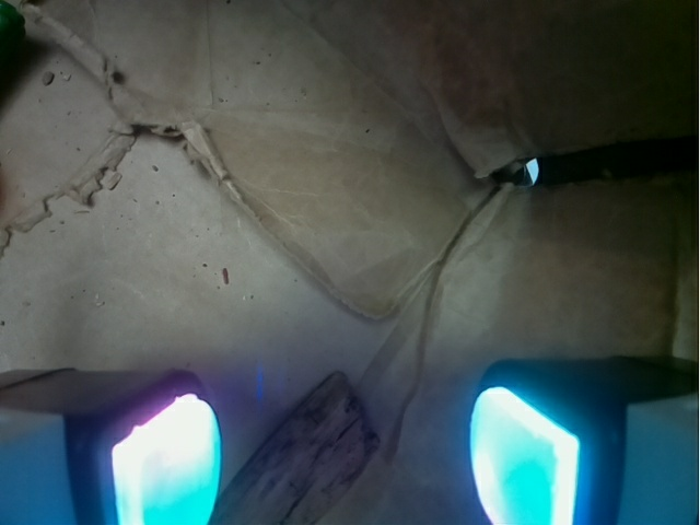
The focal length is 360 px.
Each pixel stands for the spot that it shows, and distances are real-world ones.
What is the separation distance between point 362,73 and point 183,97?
52mm

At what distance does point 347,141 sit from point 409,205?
1.00 inches

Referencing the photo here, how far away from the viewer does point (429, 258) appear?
0.339 ft

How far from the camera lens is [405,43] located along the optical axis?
0.331ft

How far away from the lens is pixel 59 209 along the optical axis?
83mm

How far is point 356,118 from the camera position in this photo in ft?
0.344

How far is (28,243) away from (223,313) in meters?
0.049

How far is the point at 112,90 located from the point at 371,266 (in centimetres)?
7.9

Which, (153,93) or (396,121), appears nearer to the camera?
(153,93)

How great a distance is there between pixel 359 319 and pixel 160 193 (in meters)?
0.062

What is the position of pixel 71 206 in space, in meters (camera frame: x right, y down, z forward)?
(-0.063, -0.015, 0.084)

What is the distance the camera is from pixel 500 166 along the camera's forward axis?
0.319ft

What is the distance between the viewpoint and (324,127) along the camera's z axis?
10.2cm

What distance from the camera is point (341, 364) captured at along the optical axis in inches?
3.88

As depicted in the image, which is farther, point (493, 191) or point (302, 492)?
point (493, 191)

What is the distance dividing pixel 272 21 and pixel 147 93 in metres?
0.042

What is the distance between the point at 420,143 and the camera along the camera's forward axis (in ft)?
0.357

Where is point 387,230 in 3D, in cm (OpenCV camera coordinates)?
(1.5, -1.0, 9.9)

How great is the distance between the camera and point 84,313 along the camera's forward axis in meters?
0.083

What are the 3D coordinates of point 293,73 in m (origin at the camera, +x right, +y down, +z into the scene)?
(-0.011, -0.055, 0.101)

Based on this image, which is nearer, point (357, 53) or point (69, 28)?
point (69, 28)
